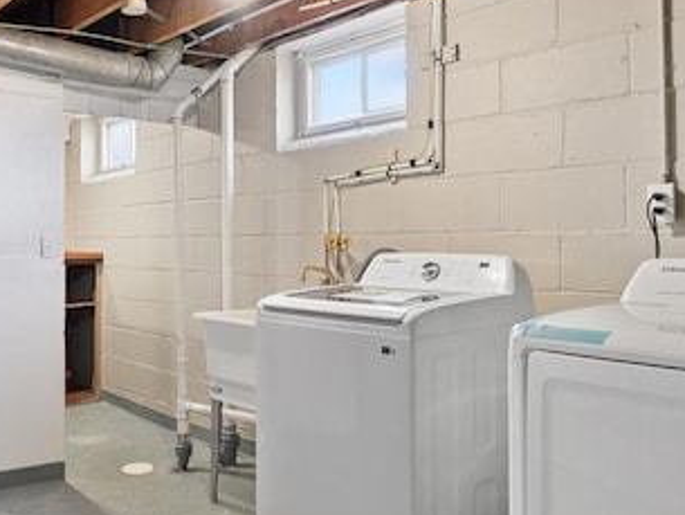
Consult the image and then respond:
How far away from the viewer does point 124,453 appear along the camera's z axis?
367 centimetres

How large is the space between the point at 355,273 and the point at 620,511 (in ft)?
5.61

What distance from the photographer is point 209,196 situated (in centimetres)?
384

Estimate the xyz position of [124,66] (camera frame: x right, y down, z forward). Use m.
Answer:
(-1.07, -0.93, 3.32)

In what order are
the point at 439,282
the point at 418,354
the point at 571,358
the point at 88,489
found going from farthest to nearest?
the point at 88,489 > the point at 439,282 > the point at 418,354 > the point at 571,358

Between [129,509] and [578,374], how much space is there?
6.93 ft

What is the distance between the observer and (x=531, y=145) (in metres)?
2.53

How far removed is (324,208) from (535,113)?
3.48ft

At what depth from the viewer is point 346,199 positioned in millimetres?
3135

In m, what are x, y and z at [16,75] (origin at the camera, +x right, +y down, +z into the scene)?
(-1.52, -0.85, 3.11)

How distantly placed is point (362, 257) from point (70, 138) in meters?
3.13

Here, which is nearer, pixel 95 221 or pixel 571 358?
pixel 571 358

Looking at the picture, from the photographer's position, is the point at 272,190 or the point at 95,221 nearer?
the point at 272,190

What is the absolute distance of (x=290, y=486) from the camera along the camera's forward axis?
2274 millimetres

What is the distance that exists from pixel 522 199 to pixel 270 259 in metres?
1.37

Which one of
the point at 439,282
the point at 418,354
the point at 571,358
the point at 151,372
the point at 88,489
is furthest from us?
the point at 151,372

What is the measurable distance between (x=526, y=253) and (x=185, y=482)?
189 centimetres

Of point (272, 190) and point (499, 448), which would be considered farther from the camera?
point (272, 190)

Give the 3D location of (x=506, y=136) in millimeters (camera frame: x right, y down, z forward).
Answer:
(576, -437, 2600)

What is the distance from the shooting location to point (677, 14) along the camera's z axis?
222 centimetres

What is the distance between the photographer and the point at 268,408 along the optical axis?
2335mm

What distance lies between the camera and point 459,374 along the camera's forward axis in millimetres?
2123

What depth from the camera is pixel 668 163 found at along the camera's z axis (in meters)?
2.24
